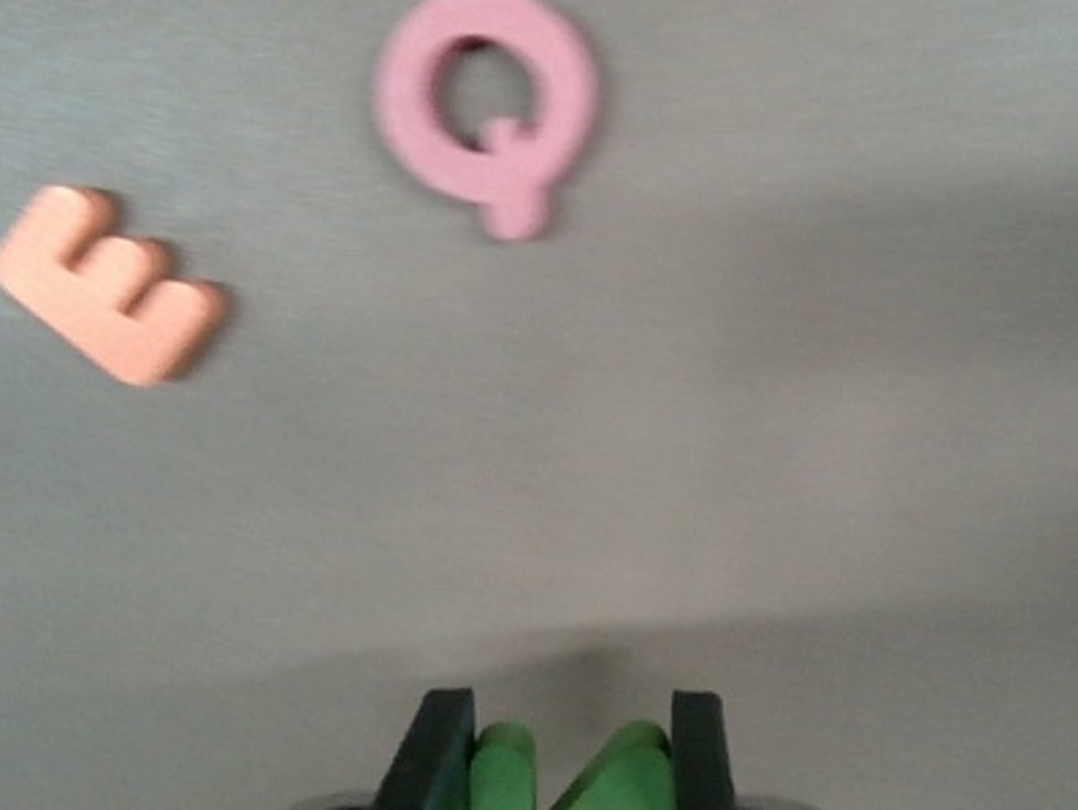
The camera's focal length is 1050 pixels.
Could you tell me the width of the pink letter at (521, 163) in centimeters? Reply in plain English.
Best guess: 3 centimeters.

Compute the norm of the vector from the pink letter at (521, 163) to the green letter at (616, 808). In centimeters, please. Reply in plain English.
About 10 centimeters.

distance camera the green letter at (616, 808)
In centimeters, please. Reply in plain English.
Approximately 15 centimeters.

